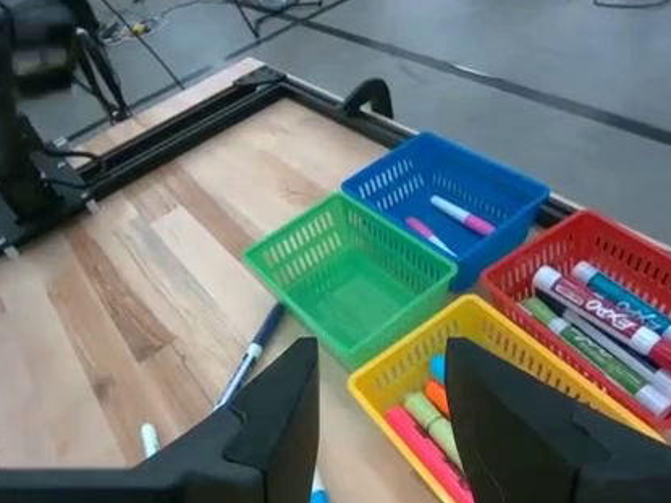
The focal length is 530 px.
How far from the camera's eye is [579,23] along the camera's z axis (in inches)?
100.92

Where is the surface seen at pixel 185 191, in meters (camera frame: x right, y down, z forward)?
(-0.185, -0.073, 0.643)

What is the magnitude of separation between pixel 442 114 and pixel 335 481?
2.057 metres

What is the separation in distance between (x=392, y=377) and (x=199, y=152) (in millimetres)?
463

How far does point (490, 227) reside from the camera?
478mm

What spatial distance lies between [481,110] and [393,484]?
2.064 meters

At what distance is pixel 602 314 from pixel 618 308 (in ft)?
0.048

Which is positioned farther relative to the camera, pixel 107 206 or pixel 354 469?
pixel 107 206

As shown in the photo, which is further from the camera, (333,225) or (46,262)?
(46,262)

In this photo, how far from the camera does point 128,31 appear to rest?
3.348 m

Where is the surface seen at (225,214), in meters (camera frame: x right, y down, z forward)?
(-0.125, -0.042, 0.594)

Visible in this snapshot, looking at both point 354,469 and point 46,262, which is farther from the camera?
point 46,262

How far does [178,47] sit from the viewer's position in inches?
125.64

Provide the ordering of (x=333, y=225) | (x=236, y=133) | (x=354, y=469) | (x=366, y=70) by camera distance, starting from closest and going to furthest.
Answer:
1. (x=354, y=469)
2. (x=333, y=225)
3. (x=236, y=133)
4. (x=366, y=70)

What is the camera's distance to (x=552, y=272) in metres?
0.395

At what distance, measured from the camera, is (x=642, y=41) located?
233.1 centimetres

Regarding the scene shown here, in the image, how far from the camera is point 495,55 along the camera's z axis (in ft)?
8.185

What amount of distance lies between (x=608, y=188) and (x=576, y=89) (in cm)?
64.9

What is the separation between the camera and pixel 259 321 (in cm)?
47.0

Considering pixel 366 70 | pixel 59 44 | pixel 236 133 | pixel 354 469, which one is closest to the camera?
pixel 59 44

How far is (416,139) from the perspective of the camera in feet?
1.731

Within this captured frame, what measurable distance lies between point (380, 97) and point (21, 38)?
45.9 cm

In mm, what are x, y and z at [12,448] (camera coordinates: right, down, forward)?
(-267, 163, 423)
